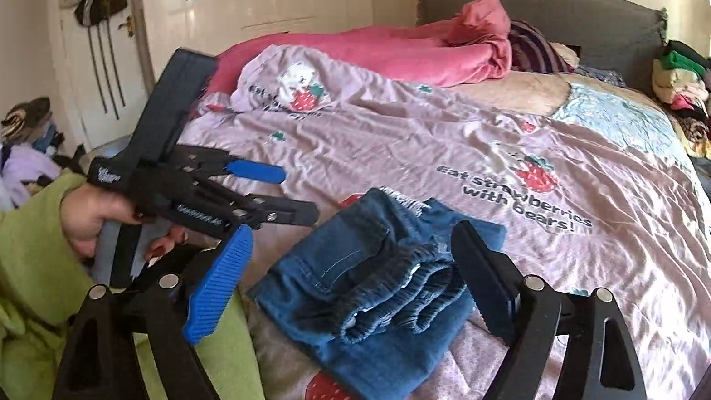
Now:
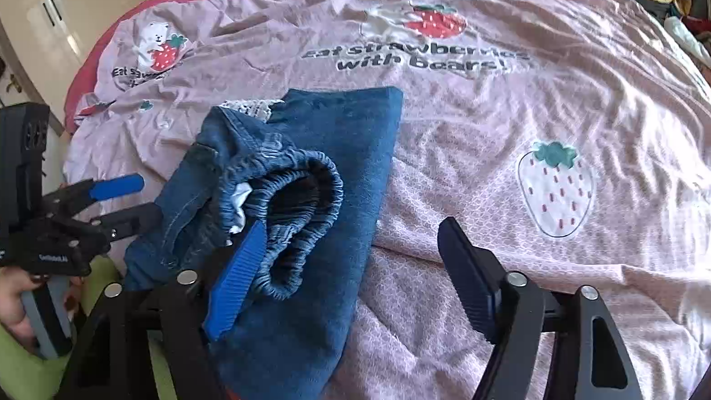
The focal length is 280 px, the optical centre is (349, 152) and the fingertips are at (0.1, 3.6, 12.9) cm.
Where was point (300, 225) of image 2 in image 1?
[438, 294]
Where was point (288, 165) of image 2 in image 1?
[448, 260]
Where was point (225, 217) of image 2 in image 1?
[405, 278]
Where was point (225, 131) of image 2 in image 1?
[388, 213]
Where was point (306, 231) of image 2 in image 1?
[441, 299]
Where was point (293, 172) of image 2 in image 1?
[446, 264]
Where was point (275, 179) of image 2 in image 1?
[436, 266]
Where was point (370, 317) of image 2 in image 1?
[451, 358]
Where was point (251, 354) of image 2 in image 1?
[367, 363]
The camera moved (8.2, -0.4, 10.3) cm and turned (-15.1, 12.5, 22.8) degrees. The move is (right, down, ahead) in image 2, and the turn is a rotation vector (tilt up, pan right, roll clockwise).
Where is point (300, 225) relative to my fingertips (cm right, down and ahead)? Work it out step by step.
In image 1: (438, 294)
Lens distortion: too large to triangulate
Depth ≈ 13.7 cm
Right of the camera = (x − centre x) × depth / focal length = (300 − 349) × 13.7 / 280 = -2.4 cm
Down from the camera = (y − centre y) × depth / focal length = (225 − 152) × 13.7 / 280 = 3.6 cm
Offset = (right, down, depth) − fingertips = (-2.4, 3.6, 13.7) − (0.1, 3.6, 12.9) = (-2.5, 0.0, 0.8) cm
Would closing now pinch that exact spot? maybe
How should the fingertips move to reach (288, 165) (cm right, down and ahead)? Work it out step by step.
In image 1: (448, 260)
Lens distortion: too large to triangulate
Depth ≈ 13.5 cm
Right of the camera = (x − centre x) × depth / focal length = (288 − 349) × 13.5 / 280 = -2.9 cm
Down from the camera = (y − centre y) × depth / focal length = (165 − 152) × 13.5 / 280 = 0.6 cm
Offset = (right, down, depth) − fingertips = (-2.9, 0.6, 13.5) − (0.1, 3.6, 12.9) = (-3.0, -3.0, 0.6) cm
Would closing now pinch that exact spot? no
